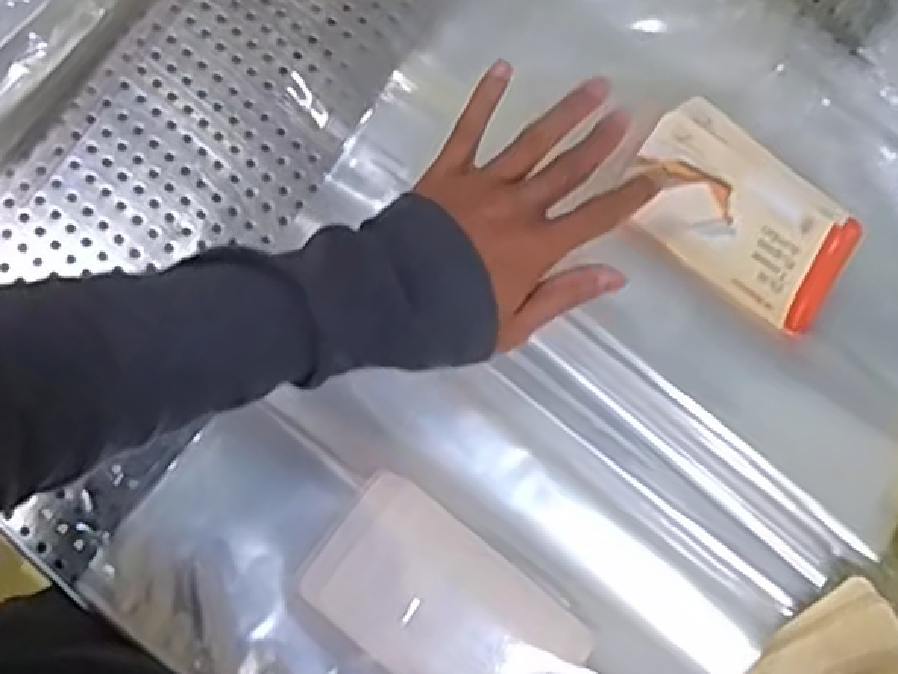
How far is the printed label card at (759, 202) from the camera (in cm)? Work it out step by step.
Edges: (642, 141), (829, 291)
Real span: about 13.9 cm
Span in the image = sqrt((829 - 642)^2 + (291 - 141)^2) = 240 px
Focal length: about 990 px
Depth = focal length * real span / span in the image = 990 * 13.9 / 240 = 57.3 cm
